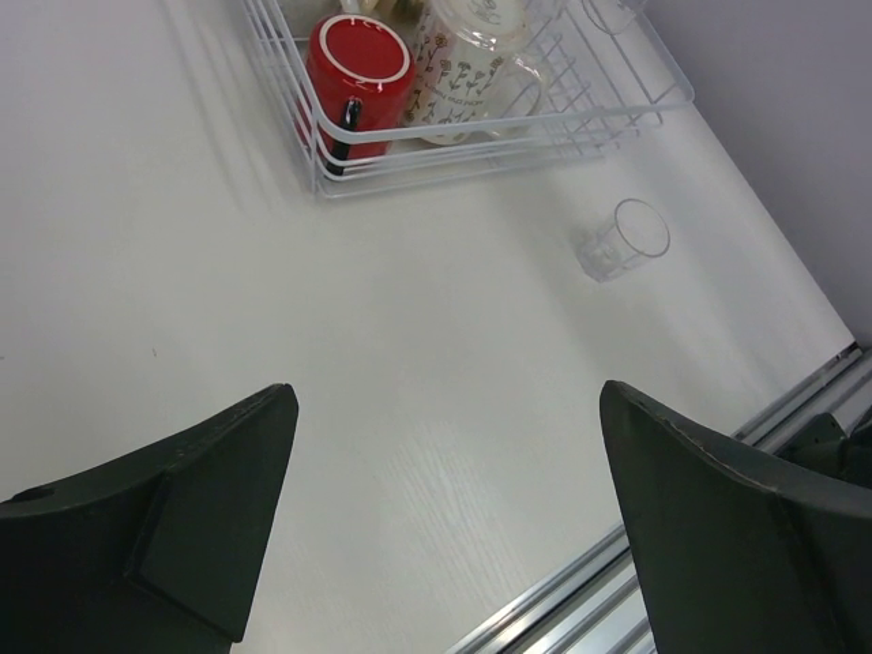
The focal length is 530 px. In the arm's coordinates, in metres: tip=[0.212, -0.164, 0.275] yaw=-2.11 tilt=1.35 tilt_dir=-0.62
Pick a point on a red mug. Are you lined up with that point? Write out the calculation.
Red mug: at (359, 61)
Spot straight below the gripper: (315, 512)
Gap right in the picture ≈ -0.021 m (measured parallel to the ground, though from here the point appears right of the landing spot)
Gap up in the picture ≈ 0.307 m
Picture right, in the arm's axes = (cos(yaw), sin(yaw)) = (cos(-2.11), sin(-2.11)) = (-0.513, -0.858)
Picture up, in the arm's axes = (-sin(yaw), cos(yaw)) = (0.858, -0.513)
Move = gap right · picture right + gap up · picture up = -0.021 · (-0.513, -0.858) + 0.307 · (0.858, -0.513) = (0.274, -0.139) m
New position = tip + move = (0.212, -0.164) + (0.274, -0.139) = (0.486, -0.303) m
Length of the move = √(0.274² + (-0.139)²) = 0.307 m
Lined up (within 0.02 m)? 0.307 ≥ 0.02, so no
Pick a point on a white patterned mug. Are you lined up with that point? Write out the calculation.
White patterned mug: at (470, 41)
Spot straight below the gripper: (315, 512)
Gap right in the picture ≈ 0.059 m
Gap up in the picture ≈ 0.331 m
Picture right, in the arm's axes = (cos(yaw), sin(yaw)) = (cos(-2.11), sin(-2.11)) = (-0.513, -0.858)
Picture up, in the arm's axes = (-sin(yaw), cos(yaw)) = (0.858, -0.513)
Move = gap right · picture right + gap up · picture up = 0.059 · (-0.513, -0.858) + 0.331 · (0.858, -0.513) = (0.254, -0.220) m
New position = tip + move = (0.212, -0.164) + (0.254, -0.220) = (0.466, -0.384) m
Length of the move = √(0.254² + (-0.220)²) = 0.336 m
Lined up (within 0.02 m)? 0.336 ≥ 0.02, so no
